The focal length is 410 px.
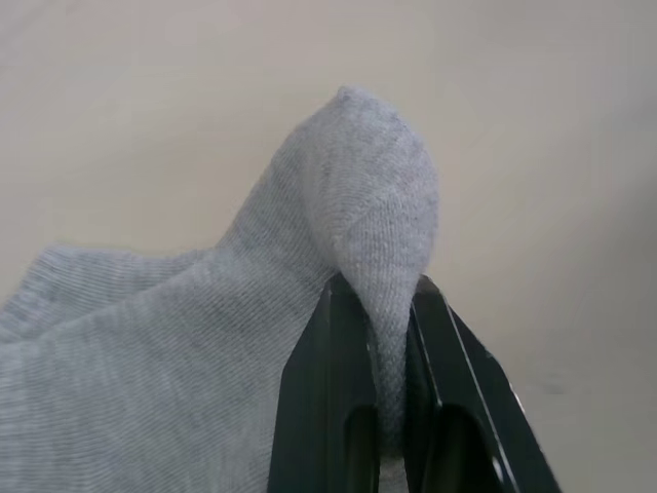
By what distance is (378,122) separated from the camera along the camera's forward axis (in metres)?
0.084

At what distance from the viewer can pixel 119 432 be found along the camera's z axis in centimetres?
9.1

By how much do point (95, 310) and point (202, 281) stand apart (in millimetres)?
30

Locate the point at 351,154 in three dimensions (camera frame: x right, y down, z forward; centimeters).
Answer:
(0.5, -1.9, 8.3)

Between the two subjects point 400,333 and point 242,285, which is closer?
point 400,333

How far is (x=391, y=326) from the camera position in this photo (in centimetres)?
6.6

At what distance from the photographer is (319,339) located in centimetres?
6.4

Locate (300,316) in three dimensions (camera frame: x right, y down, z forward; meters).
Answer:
(-0.006, 0.016, 0.093)

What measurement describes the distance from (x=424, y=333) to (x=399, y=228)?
19 millimetres

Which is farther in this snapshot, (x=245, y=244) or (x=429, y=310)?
(x=245, y=244)

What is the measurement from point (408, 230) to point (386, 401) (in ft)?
0.097

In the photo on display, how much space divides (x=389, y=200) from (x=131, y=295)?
0.072 meters

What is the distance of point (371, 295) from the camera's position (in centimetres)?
6.8

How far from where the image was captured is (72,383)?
0.096 metres

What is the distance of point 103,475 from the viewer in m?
0.087

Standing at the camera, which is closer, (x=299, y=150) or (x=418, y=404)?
(x=418, y=404)

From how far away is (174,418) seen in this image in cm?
9.2

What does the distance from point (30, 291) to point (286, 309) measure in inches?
2.70

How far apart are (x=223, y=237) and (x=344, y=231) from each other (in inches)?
1.64

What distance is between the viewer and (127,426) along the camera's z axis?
0.092m

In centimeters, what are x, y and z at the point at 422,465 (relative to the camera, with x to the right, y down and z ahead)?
(1.5, 3.4, 6.2)
